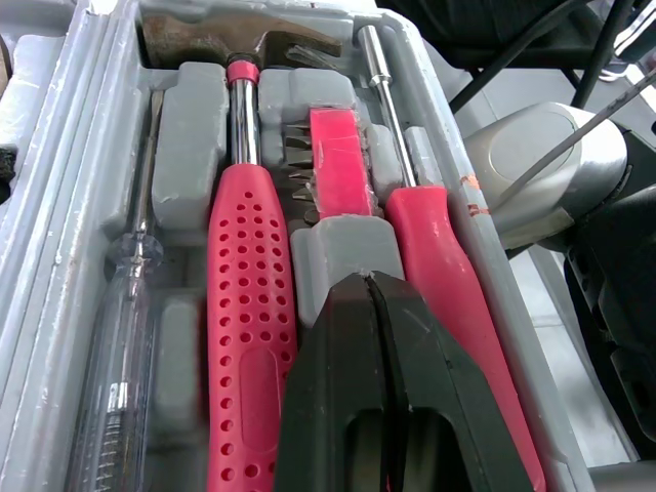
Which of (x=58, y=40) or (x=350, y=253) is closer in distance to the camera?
(x=350, y=253)

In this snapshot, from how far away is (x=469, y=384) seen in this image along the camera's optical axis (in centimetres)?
6.2

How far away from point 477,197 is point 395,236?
0.033 metres

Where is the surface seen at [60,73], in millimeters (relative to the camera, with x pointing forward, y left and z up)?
(123, 84, 55)

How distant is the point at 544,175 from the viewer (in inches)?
9.64

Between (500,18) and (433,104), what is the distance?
28.81 inches

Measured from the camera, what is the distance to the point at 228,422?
0.263 ft

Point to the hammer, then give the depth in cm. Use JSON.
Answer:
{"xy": [242, 46], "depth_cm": 14.6}

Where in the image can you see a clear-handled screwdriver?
(114,337)

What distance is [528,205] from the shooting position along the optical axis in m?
0.256

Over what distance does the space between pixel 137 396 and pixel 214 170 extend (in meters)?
0.063

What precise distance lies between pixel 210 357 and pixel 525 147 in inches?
9.48

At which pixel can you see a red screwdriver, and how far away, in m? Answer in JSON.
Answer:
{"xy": [441, 256], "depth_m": 0.106}

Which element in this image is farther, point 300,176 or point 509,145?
point 509,145

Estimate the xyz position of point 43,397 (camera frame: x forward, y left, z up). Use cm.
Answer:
(8.1, 5.8, -3.0)

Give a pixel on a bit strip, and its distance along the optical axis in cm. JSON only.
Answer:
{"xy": [334, 164], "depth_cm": 12.0}

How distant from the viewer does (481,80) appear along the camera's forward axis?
31.50 inches

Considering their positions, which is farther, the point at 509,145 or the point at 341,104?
the point at 509,145

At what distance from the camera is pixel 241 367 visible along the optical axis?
0.086m

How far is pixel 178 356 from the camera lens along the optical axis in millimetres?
92

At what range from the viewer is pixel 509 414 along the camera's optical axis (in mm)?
86
